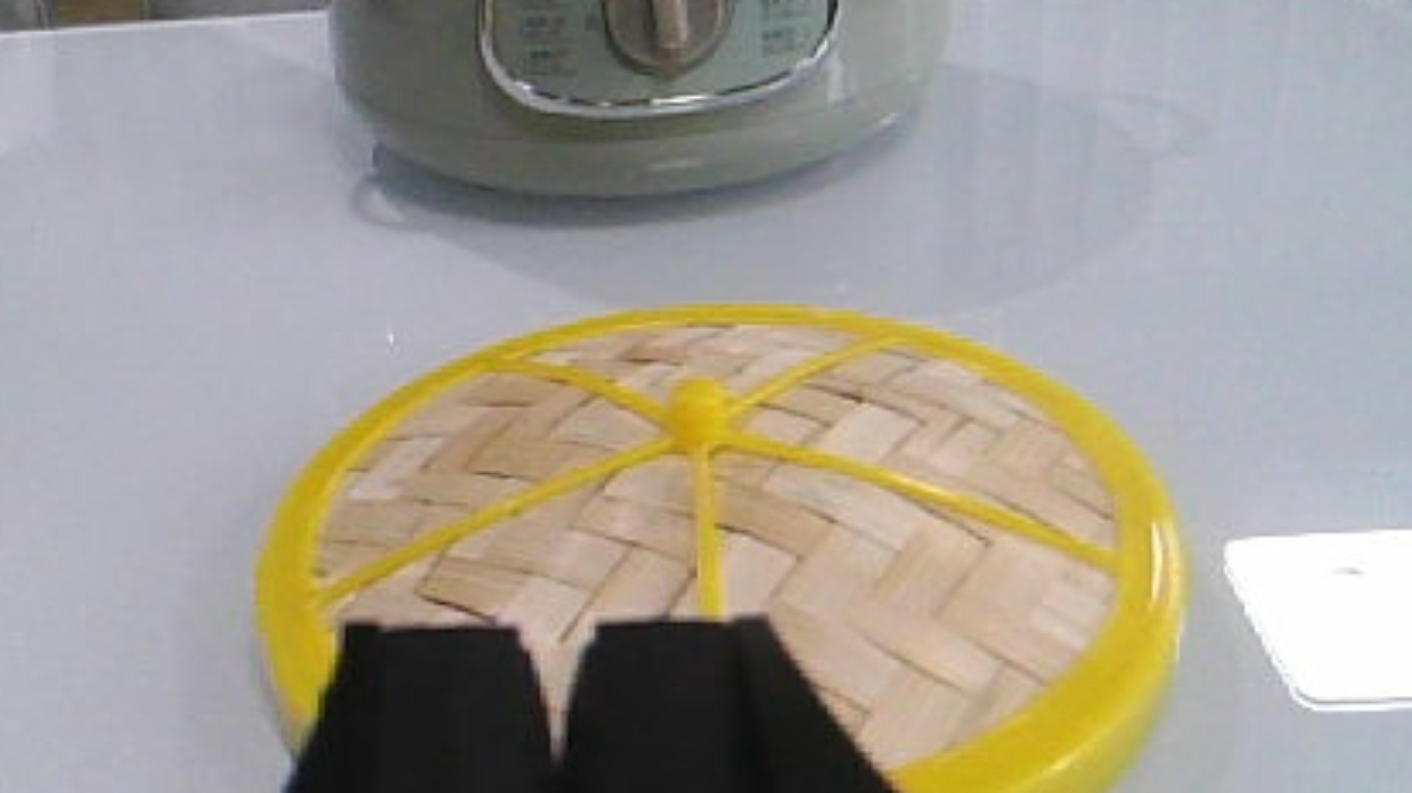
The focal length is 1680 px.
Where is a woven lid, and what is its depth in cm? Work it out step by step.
Location: (955, 545)
Opposite edges: (309, 468), (1178, 638)
Apparent span = sqrt((1178 - 309)**2 + (638 - 468)**2) = 885 px
Real span ~ 21.4 cm
Depth = focal length * real span / apparent span = 1680 * 21.4 / 885 = 40.6 cm
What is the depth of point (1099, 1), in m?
0.797
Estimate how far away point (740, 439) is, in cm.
39.9
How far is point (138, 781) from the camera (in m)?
0.373
